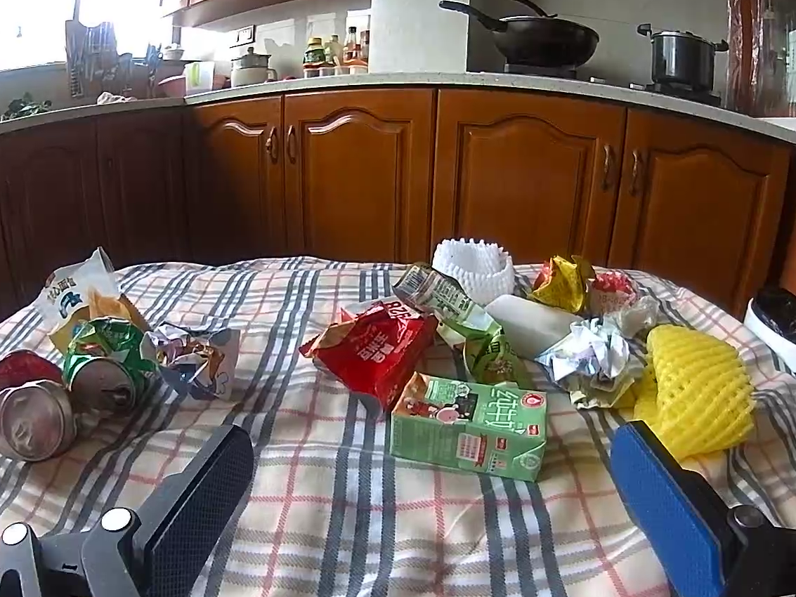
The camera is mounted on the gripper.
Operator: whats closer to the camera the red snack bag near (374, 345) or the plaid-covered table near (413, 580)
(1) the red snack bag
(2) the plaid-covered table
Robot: (2)
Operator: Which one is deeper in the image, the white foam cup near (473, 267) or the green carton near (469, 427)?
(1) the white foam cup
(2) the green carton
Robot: (1)
